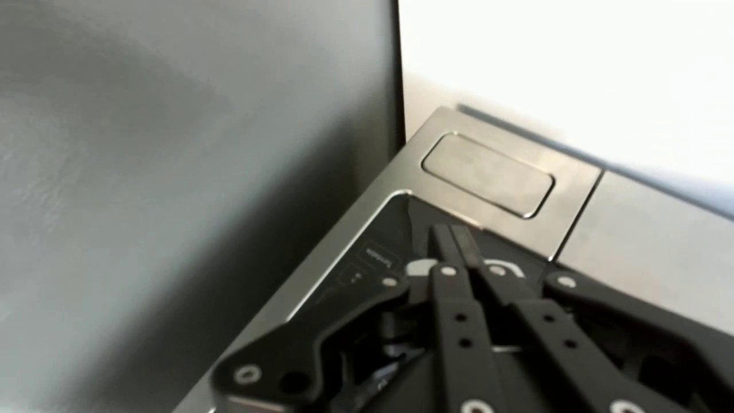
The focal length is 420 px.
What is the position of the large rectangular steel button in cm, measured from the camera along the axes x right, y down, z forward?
(6.2, -1.7, 22.0)

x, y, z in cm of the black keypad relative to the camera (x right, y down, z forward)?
(0.2, 2.4, 20.1)

